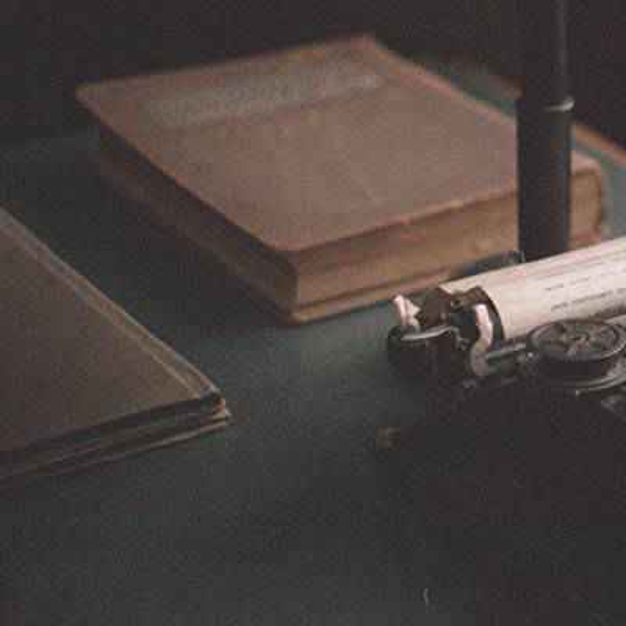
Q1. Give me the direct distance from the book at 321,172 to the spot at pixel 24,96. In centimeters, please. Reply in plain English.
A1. The estimated distance from the spot at pixel 24,96 to the book at 321,172 is 33.8 centimeters.

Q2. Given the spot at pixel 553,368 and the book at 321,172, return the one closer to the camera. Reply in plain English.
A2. In this photo, of the spot at pixel 553,368 and the book at 321,172, the one closer to the camera is the spot at pixel 553,368.

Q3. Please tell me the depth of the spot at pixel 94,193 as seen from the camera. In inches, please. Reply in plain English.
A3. The spot at pixel 94,193 sits 65.0 inches from the camera.

